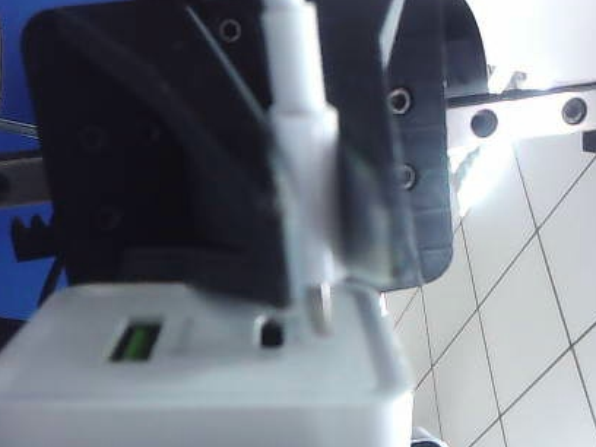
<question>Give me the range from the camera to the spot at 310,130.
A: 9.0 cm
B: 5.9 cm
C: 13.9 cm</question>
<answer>A</answer>
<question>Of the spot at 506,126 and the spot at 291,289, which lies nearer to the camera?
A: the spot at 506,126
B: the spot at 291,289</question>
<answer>B</answer>
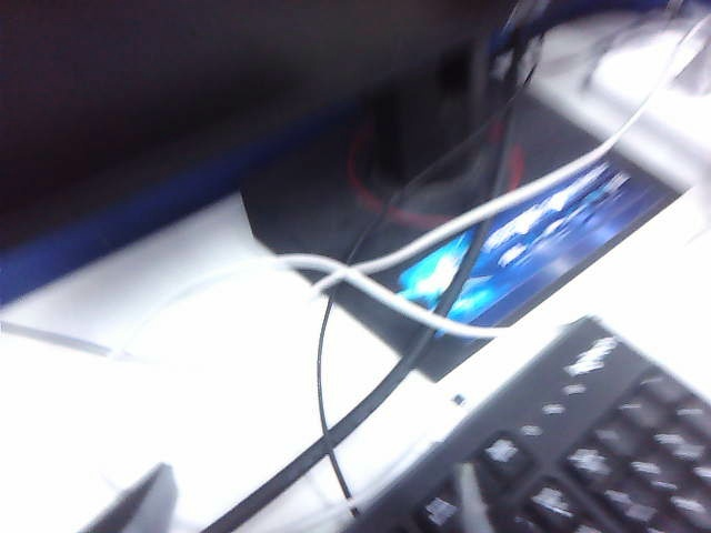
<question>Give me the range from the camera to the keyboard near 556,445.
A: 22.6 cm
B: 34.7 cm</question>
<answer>A</answer>
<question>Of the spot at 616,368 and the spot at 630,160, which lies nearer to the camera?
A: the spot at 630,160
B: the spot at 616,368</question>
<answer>B</answer>
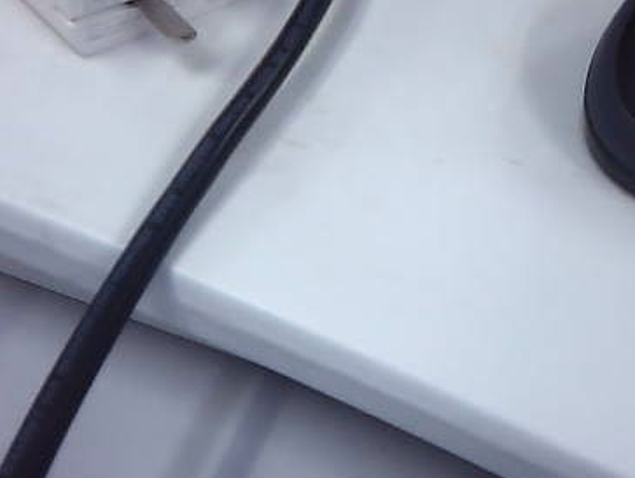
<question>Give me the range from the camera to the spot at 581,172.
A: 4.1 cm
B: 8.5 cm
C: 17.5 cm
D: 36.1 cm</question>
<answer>C</answer>
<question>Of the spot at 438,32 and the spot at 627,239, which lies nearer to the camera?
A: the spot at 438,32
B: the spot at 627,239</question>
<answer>B</answer>
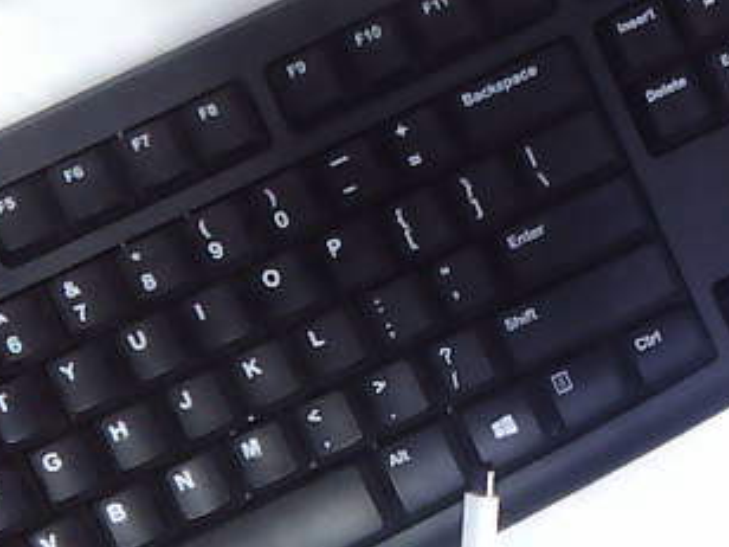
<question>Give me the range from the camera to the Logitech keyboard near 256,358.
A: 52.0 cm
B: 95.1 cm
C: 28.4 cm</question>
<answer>C</answer>
